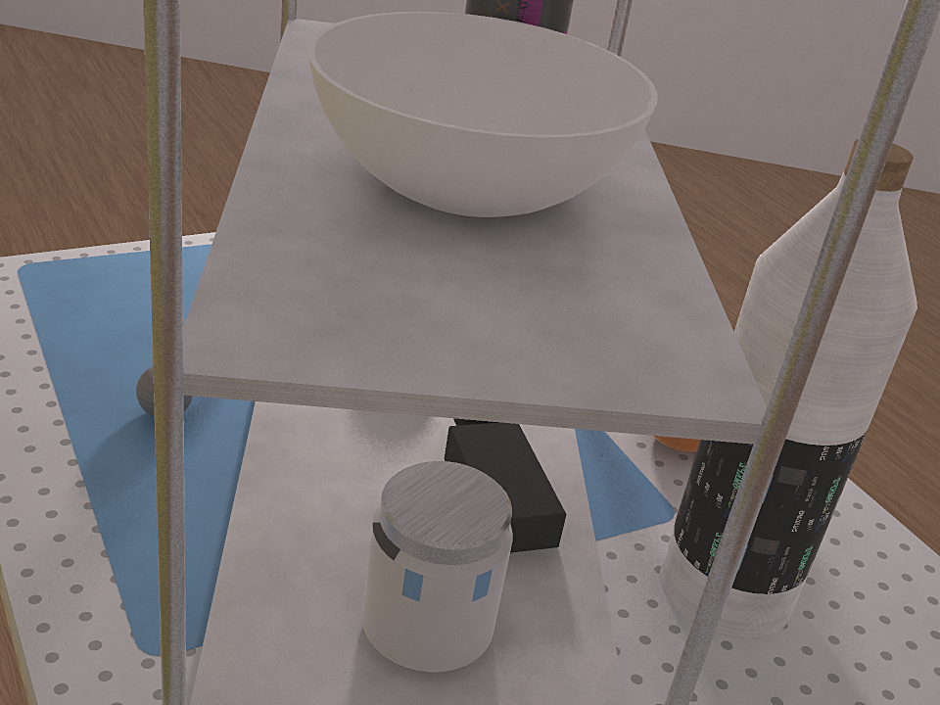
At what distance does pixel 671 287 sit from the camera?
53.3 centimetres

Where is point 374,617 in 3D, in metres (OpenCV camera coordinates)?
(-0.053, 0.148, 0.619)

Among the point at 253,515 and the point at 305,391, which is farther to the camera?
the point at 253,515

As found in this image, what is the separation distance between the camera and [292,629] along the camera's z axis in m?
0.64

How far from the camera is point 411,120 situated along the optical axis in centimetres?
49.5

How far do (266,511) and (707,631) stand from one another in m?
0.32

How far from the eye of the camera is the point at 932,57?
11.277 feet

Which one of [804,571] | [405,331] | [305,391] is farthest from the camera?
[804,571]

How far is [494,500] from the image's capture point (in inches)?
23.89

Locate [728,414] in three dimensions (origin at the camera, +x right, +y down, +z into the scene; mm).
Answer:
(105, 25, 448)

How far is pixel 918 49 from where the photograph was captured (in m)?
0.36

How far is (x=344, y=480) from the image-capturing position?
75.5 cm

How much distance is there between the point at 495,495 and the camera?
0.61 m

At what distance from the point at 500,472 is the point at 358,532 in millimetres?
101

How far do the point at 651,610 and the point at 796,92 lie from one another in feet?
10.36

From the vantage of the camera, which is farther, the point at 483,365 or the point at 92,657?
the point at 92,657

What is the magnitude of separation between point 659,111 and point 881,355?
319.3cm

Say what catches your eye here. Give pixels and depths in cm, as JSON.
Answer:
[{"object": "bottle", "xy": [818, 420], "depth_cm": 60.2}, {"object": "box", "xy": [516, 476], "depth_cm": 73.5}]
